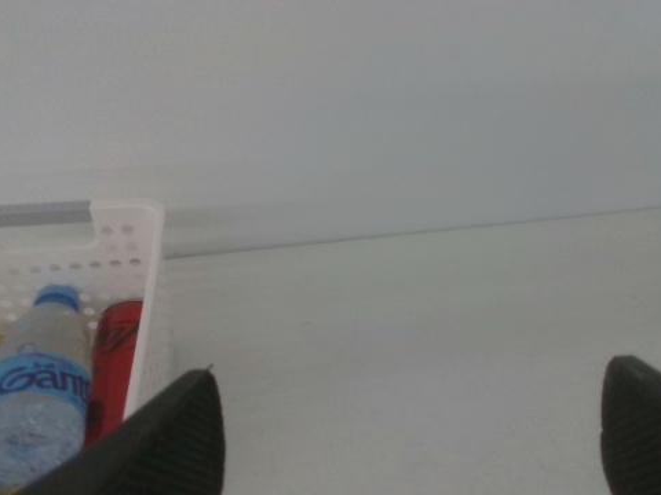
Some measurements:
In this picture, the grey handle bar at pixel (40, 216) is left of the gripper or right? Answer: Left.
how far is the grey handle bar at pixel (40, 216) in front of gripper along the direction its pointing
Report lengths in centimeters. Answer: Approx. 34.5 cm.
